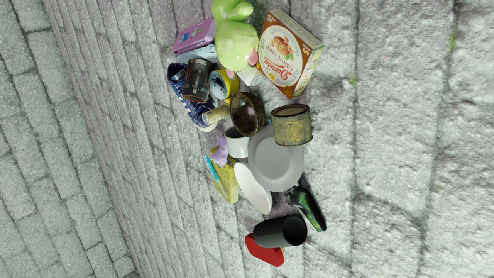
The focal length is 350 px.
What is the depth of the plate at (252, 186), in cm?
108.1
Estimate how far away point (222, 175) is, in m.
1.196
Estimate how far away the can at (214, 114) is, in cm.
107.3
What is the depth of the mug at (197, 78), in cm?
101.7
